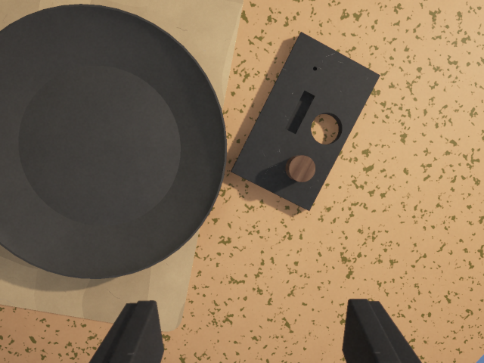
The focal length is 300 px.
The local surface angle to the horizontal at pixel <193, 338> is 0 degrees.
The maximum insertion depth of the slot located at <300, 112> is 0.8 cm.
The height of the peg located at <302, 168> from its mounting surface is 2.0 cm.
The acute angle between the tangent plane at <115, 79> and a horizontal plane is 0 degrees.
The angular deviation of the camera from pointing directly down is 5 degrees.
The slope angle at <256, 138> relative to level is 0 degrees.
